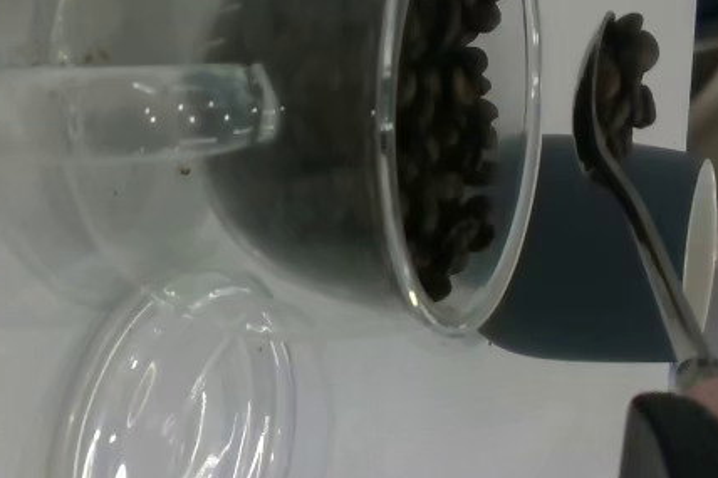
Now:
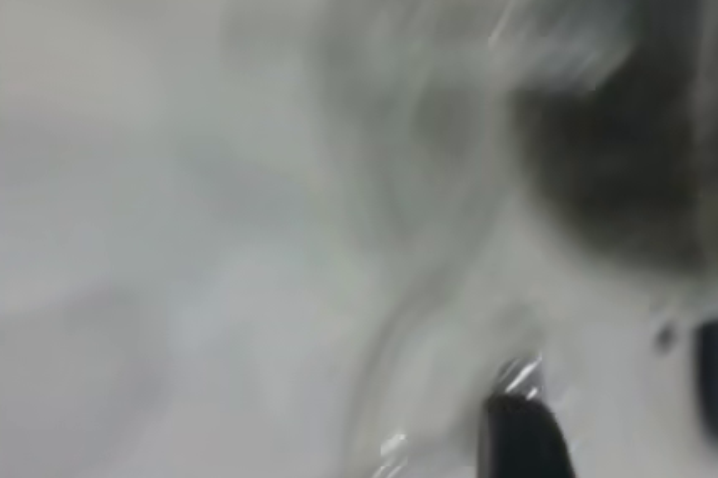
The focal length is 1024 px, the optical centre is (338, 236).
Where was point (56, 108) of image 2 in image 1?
out of view
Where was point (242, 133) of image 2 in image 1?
out of view
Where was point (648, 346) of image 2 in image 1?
hidden
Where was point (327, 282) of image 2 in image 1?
out of view
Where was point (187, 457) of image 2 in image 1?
out of view
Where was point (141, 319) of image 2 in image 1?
out of view
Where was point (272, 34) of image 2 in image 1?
out of view
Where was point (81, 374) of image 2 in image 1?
out of view
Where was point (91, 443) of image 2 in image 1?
out of view
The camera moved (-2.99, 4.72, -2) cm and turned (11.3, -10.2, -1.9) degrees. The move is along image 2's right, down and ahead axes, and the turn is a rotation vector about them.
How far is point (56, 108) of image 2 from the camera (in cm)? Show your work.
In image 1: out of view, so can't triangulate
Depth ≈ 16.6 cm
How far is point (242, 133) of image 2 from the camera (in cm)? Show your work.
In image 1: out of view, so can't triangulate
Depth ≈ 20.2 cm
